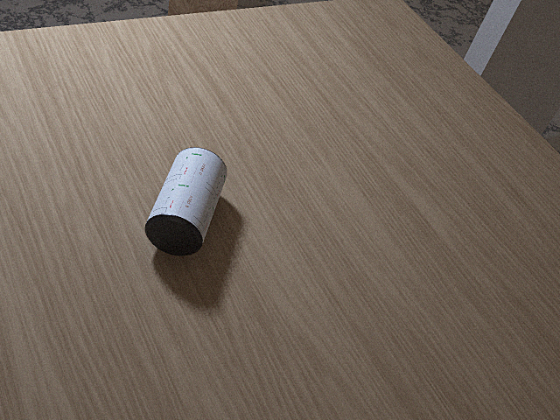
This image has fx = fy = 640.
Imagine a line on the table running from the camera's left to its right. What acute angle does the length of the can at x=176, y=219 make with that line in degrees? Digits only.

79

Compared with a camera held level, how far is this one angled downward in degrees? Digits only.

46

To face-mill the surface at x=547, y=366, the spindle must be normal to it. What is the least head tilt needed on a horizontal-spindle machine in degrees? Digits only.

90

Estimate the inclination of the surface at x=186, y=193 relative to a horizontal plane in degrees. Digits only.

2

